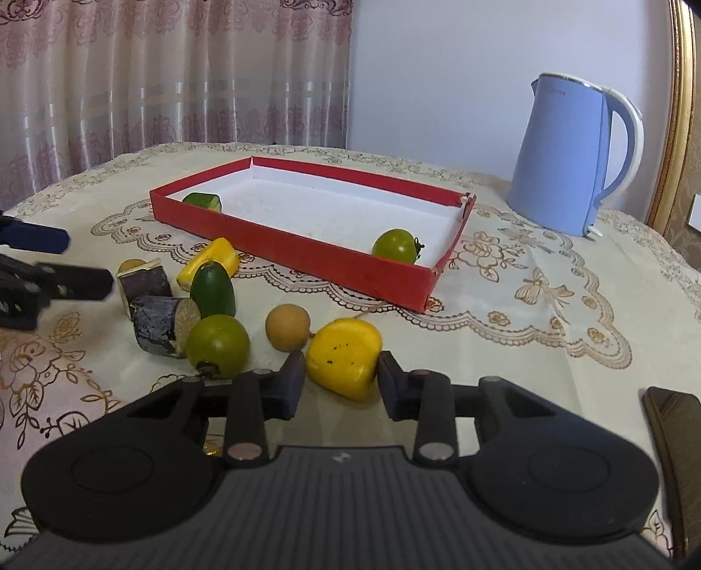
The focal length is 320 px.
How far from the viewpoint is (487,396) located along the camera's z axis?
7.7cm

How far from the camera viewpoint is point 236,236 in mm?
271

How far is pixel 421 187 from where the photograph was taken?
1.205ft

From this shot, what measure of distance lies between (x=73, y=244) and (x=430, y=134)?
118.3cm

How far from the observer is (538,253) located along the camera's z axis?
31.8 cm

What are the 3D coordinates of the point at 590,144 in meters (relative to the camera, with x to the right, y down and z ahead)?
(0.346, -0.185, 0.325)

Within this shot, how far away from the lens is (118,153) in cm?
77.2

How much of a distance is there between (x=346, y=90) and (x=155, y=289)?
1367 mm

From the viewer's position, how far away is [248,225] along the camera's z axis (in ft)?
0.839

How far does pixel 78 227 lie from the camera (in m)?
0.319

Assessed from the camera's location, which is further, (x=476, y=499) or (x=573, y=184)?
(x=573, y=184)

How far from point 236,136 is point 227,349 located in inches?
42.45

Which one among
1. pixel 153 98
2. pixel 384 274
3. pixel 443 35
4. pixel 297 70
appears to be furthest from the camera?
pixel 297 70

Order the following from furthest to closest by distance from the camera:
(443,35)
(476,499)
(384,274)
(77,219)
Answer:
(443,35) → (77,219) → (384,274) → (476,499)

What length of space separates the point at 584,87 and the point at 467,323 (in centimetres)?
38.5

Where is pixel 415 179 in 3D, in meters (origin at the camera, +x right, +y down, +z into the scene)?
(0.127, -0.166, 0.522)

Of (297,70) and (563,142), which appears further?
(297,70)

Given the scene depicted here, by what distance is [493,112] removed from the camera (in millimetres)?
934

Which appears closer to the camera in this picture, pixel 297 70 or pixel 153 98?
pixel 153 98

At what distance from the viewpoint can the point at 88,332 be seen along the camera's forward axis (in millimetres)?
175

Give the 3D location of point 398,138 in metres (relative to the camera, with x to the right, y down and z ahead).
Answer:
(0.238, -0.566, 1.224)

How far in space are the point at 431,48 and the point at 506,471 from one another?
131.4 centimetres

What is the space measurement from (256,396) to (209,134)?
118.7 cm
